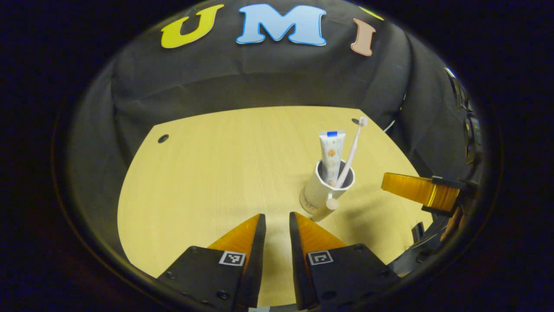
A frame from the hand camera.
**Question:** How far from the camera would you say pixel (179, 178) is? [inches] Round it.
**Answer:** 13

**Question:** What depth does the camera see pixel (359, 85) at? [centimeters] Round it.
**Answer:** 56

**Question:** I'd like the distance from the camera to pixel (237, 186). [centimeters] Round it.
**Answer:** 32

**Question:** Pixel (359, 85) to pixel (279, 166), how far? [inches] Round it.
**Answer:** 27

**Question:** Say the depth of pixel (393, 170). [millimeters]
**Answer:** 354

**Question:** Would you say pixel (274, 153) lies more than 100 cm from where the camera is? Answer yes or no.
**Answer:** No.

